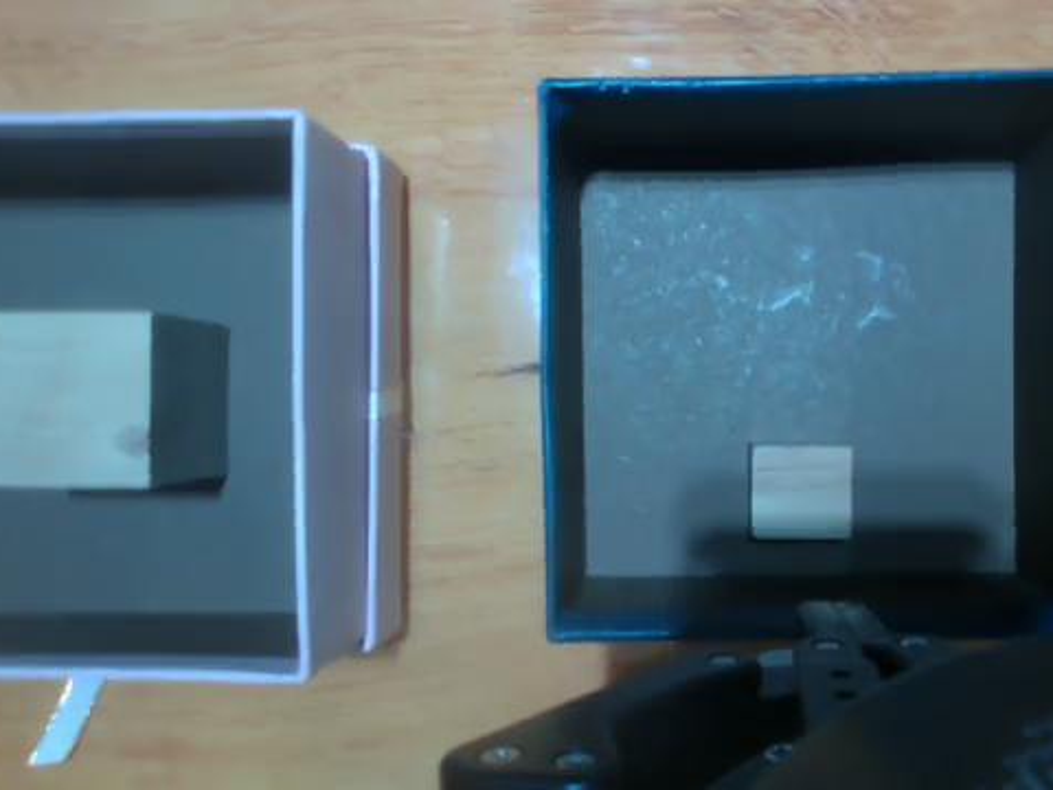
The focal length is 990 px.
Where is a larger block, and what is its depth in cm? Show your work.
Location: (95, 396)
Edges: (99, 490), (102, 311)
Span in pixels = sqrt((102 - 99)**2 + (490 - 311)**2) = 179 px
Actual span ~ 5.0 cm
Distance from the camera = focal length * actual span / span in pixels = 990 * 5.0 / 179 = 27.7 cm
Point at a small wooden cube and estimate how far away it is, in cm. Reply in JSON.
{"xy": [797, 492], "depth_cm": 29.5}
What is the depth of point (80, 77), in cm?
33.3
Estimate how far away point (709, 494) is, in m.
0.33
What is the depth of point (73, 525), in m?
0.33
